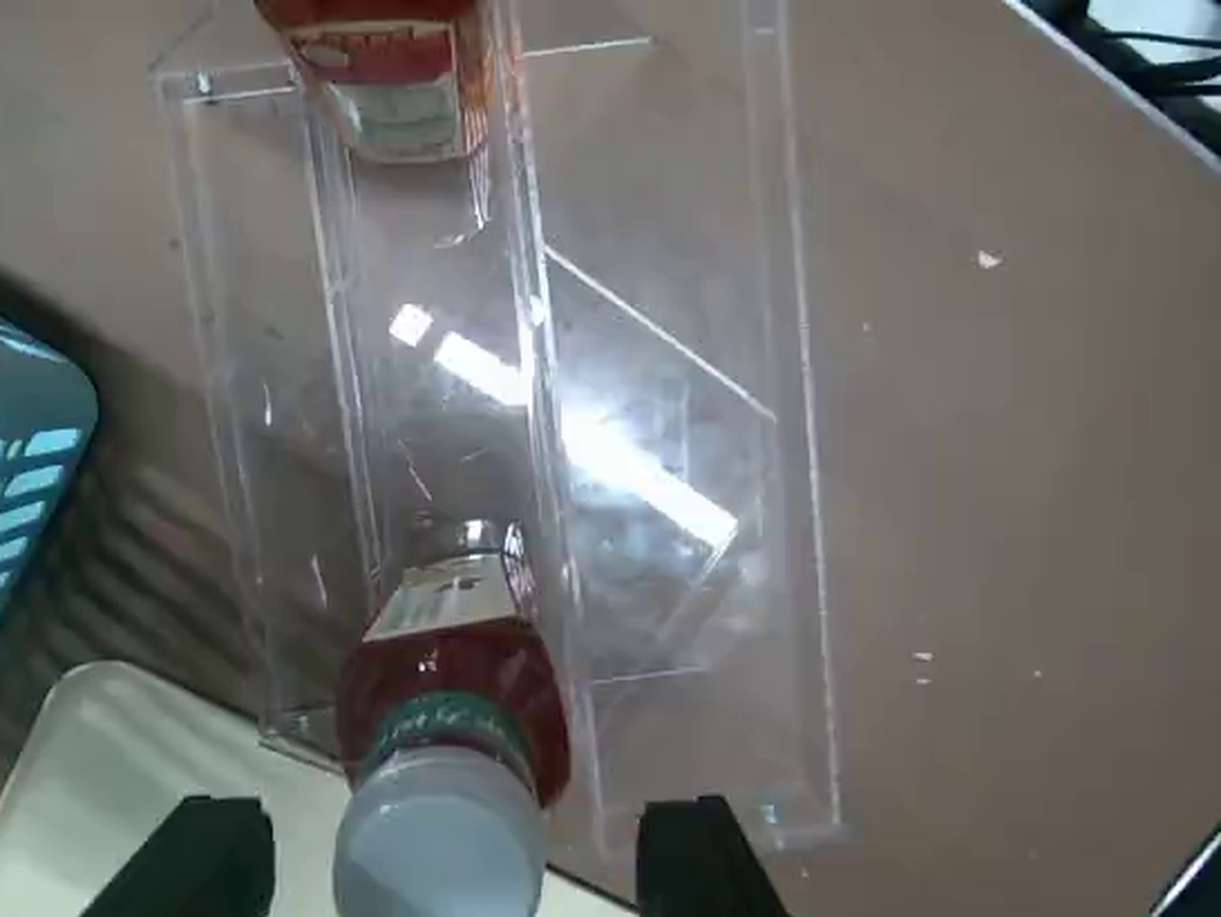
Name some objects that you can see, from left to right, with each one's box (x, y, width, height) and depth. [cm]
- clear plastic organizer: [159, 0, 682, 859], 41.7 cm
- orange bottle: [255, 0, 235, 163], 25.0 cm

